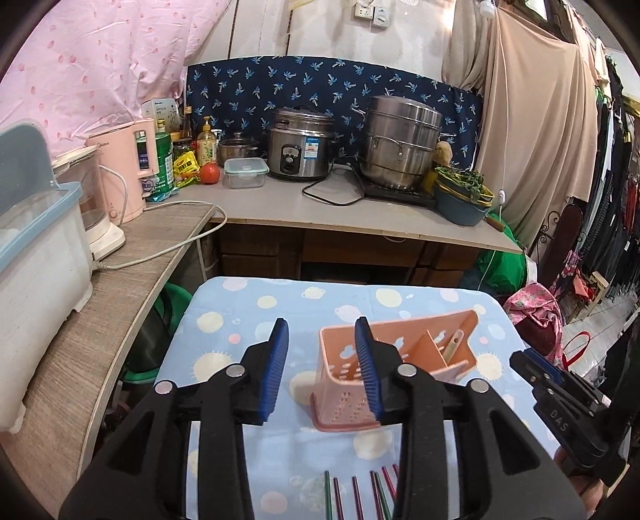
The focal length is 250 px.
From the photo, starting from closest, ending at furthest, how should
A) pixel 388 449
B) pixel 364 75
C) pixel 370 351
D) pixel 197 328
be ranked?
pixel 370 351
pixel 388 449
pixel 197 328
pixel 364 75

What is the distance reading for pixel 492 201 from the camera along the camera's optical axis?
2.882ft

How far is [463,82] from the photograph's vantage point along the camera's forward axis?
843 millimetres

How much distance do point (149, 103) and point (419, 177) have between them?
109.4 centimetres

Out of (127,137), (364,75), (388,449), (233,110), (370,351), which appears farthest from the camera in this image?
(233,110)

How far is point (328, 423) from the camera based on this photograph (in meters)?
0.24

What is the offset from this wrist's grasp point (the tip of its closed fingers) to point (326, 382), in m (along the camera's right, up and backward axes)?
(0.005, -0.067, -0.055)

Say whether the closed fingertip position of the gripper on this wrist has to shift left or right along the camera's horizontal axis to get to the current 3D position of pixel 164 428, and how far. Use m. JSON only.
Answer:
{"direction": "left", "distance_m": 0.044}

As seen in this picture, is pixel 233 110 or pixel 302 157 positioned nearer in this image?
pixel 302 157

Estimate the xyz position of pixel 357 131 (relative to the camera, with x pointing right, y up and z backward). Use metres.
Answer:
(0.171, 0.597, -1.030)

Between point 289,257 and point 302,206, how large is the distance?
20.6cm

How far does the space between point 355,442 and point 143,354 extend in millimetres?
514

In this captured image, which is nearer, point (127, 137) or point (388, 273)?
point (127, 137)

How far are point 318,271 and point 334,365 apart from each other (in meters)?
0.80

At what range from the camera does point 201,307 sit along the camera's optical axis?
399mm

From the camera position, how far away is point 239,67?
80.1 centimetres

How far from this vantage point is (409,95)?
35.44 inches

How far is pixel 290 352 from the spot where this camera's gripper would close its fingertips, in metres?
0.25

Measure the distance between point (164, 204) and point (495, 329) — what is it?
0.86 metres

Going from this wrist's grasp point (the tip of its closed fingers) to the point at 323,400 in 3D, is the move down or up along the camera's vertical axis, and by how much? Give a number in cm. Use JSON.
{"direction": "down", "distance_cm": 10.0}

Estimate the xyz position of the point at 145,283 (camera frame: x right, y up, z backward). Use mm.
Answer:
(-288, -40, -330)

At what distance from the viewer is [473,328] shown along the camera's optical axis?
24.6cm

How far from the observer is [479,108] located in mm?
866

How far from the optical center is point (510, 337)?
1.286ft

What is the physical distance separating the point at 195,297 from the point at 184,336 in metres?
0.10

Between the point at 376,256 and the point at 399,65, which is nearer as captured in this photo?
the point at 376,256

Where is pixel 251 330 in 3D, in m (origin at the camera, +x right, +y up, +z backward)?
(-0.112, -0.115, -0.375)
